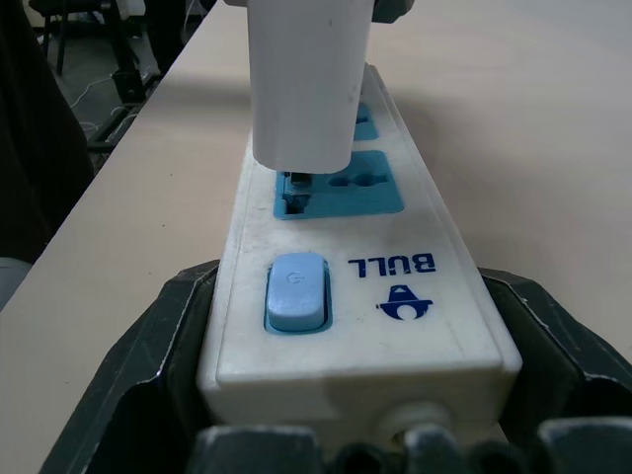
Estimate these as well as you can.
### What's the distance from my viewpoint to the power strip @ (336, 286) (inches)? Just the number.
2.9

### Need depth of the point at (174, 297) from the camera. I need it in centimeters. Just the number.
7.2

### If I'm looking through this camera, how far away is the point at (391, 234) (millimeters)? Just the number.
83

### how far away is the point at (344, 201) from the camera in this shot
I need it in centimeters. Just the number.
9.4

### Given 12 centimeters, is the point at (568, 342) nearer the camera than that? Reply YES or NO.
YES

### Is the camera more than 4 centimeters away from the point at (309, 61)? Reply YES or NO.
YES

